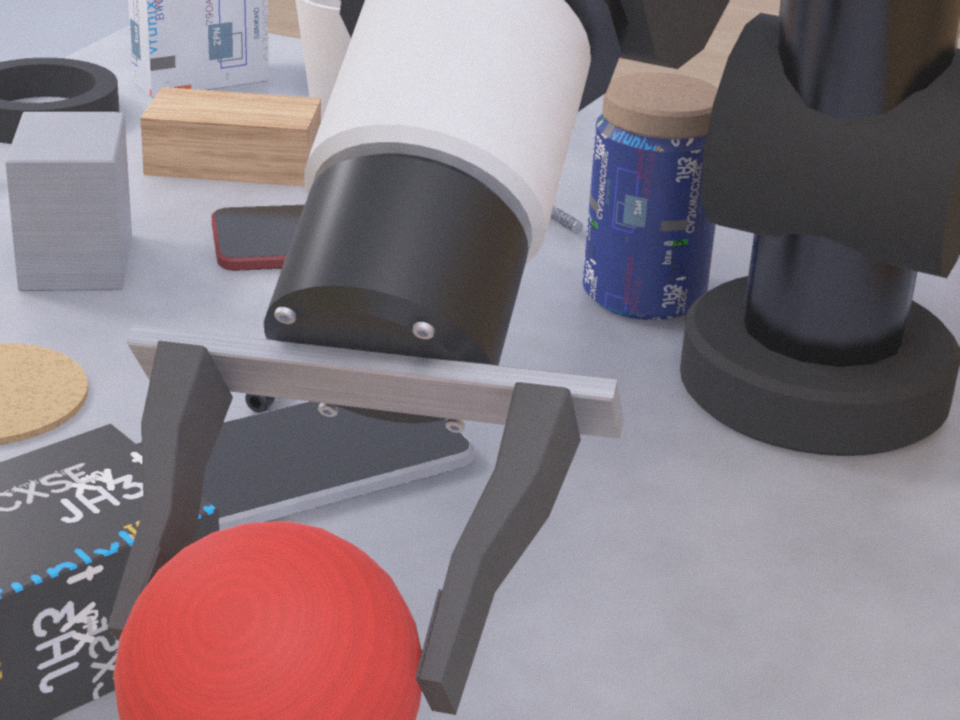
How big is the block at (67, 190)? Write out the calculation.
Real size ≈ 10.2 cm
Endpoints: (63, 112), (74, 290)
Size in the image = sqrt((74 - 63)^2 + (290 - 112)^2) = 178 px
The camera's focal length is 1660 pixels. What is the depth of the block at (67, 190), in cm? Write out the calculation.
Distance = focal length * real size / size in the image = 1660 * 10.2 / 178 = 95.1 cm
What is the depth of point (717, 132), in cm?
75.8
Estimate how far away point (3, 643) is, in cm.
57.6
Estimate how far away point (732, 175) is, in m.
0.762
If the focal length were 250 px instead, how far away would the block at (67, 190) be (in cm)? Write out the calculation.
Distance = focal length * real size / size in the image = 250 * 10.2 / 178 = 14.3 cm
